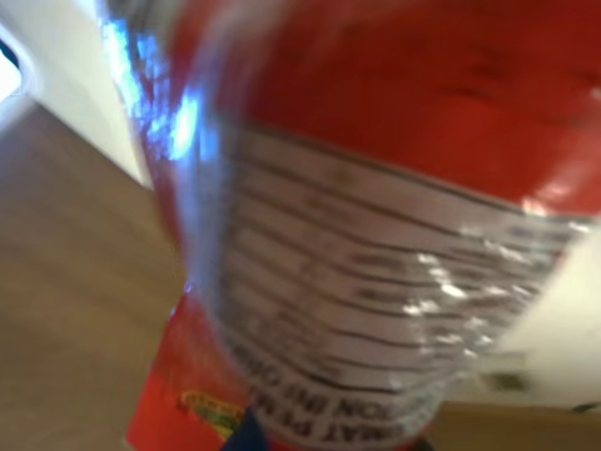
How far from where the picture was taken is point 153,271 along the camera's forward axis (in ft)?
1.297

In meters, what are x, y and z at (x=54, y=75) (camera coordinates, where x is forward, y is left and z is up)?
(0.312, 0.182, 0.111)

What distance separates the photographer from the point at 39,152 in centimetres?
33.1

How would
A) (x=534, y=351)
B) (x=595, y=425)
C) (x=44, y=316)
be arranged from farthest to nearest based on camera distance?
(x=595, y=425), (x=534, y=351), (x=44, y=316)

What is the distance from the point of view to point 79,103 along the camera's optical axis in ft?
1.080

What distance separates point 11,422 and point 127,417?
0.279ft

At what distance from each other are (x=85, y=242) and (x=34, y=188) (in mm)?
56

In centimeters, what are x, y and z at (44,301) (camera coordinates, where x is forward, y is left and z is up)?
(31.7, 19.2, -5.7)

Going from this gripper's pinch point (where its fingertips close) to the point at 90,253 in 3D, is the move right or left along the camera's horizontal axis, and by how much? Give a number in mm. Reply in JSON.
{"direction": "left", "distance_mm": 181}

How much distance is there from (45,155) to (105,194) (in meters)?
0.055

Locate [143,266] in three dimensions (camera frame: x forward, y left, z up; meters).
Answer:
(0.388, 0.145, -0.038)

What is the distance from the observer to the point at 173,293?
1.342 feet

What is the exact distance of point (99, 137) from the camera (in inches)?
14.07

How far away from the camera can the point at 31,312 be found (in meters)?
0.310

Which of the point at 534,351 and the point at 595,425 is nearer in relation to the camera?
the point at 534,351

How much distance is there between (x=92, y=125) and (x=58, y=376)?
0.200 metres

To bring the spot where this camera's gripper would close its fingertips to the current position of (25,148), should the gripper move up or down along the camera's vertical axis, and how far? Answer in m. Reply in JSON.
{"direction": "up", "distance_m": 0.094}

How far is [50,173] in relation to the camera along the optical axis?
335 mm

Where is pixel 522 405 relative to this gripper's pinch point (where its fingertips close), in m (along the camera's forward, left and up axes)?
(0.542, -0.357, -0.259)

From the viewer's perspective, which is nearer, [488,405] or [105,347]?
[105,347]

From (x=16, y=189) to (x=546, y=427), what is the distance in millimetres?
770

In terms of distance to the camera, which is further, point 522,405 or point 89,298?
point 522,405

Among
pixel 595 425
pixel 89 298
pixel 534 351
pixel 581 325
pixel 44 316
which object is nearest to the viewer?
pixel 44 316

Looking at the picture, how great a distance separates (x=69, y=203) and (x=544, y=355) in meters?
0.535

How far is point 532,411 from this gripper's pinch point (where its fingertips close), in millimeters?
724

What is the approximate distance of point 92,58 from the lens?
288 mm

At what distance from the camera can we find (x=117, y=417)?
34.5cm
